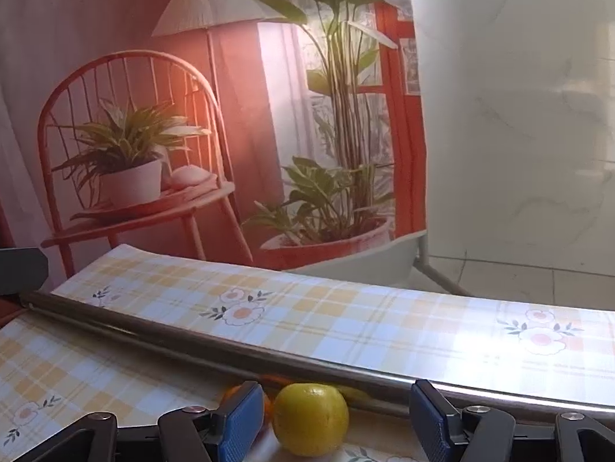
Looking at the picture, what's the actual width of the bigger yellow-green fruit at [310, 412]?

around 4.4 cm

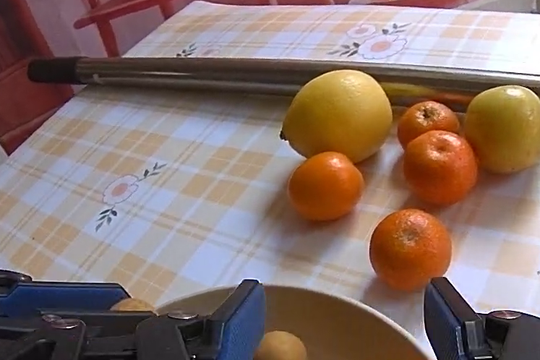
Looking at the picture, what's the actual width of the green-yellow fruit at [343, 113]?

around 5.9 cm

